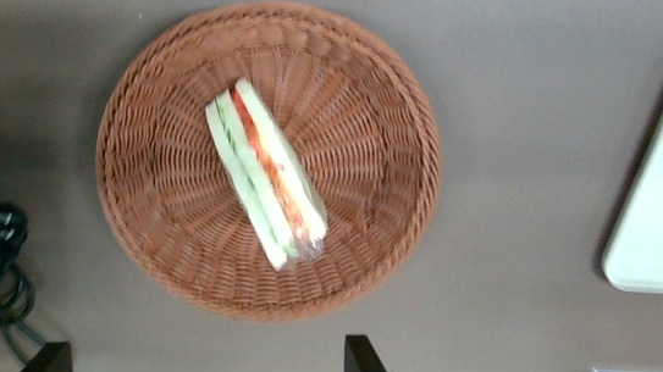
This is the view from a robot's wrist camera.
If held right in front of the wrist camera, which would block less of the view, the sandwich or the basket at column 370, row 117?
The sandwich.
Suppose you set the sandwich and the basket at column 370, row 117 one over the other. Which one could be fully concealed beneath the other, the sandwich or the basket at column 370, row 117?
The sandwich.
